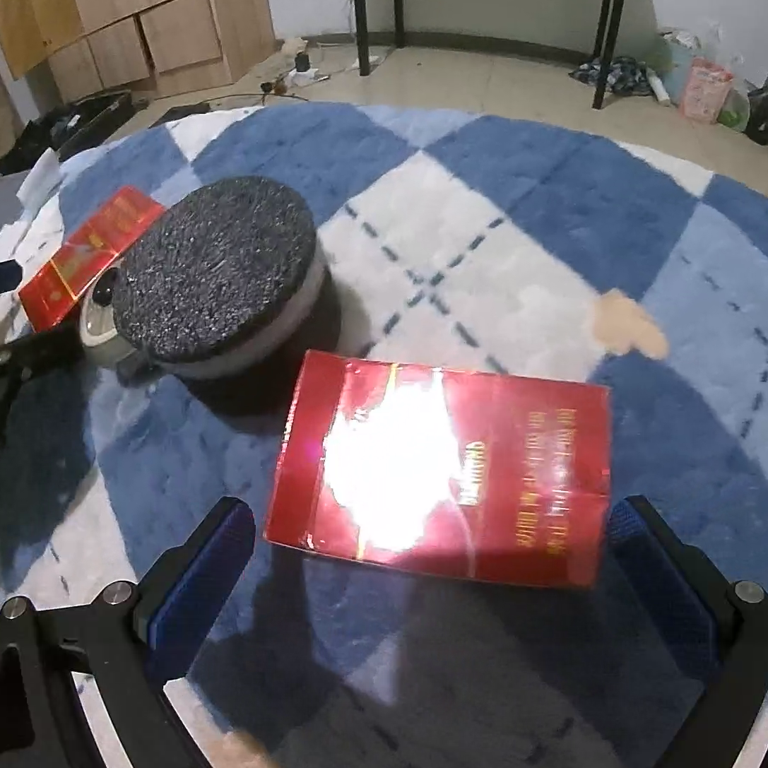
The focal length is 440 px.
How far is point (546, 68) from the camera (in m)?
1.392
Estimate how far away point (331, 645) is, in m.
0.124
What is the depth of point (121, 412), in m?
0.168
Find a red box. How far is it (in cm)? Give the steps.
Location: (415, 467)
Edges: (429, 573), (454, 370)
Apparent size = √((454 - 429)² + (573 - 370)²) = 205 px
True size ≈ 6.1 cm
Distance = focal length × true size / apparent size = 440 × 6.1 / 205 = 13.1 cm
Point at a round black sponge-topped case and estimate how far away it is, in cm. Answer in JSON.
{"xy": [222, 292], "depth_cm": 13.4}
